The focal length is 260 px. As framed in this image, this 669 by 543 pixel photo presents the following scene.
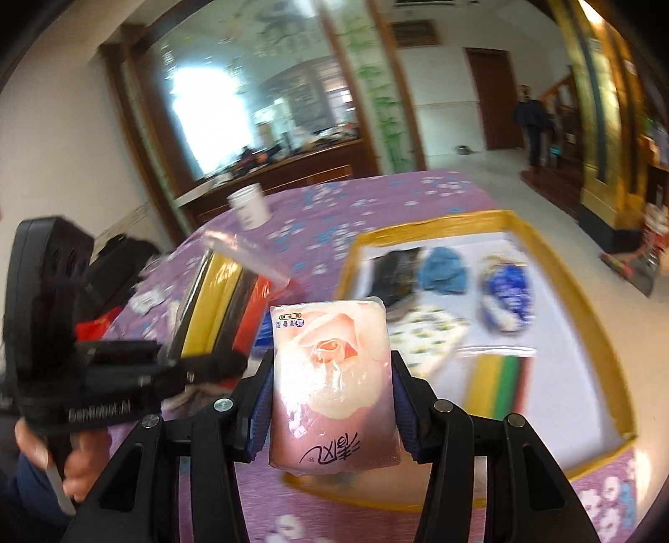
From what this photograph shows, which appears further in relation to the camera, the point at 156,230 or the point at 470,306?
the point at 156,230

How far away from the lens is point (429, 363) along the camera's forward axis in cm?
17.5

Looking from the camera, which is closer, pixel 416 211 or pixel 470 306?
pixel 470 306

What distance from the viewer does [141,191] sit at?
1519mm

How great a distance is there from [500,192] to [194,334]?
2.90m

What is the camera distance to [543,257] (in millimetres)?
213

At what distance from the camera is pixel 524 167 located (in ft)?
8.36

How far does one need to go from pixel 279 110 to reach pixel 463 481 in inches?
62.54

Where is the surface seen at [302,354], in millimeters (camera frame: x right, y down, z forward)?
(-12, 28, 105)

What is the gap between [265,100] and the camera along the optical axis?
1150 mm

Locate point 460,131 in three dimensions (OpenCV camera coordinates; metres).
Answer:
(2.277, -2.744, 3.447)

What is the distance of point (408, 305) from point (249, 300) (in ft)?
0.47

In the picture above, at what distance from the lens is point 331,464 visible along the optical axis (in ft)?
0.28

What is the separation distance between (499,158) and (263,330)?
4.44 metres

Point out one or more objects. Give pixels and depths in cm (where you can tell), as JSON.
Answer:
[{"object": "blue cloth", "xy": [443, 269], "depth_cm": 24.9}, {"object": "yellow tray", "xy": [568, 292]}, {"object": "pink tissue pack", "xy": [333, 384], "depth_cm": 9.8}, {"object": "dark packet", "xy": [395, 271], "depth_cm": 25.7}]

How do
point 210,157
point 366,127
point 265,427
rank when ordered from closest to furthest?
point 265,427
point 366,127
point 210,157

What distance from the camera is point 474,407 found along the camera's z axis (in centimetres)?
14.6

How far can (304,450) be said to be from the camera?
0.286ft
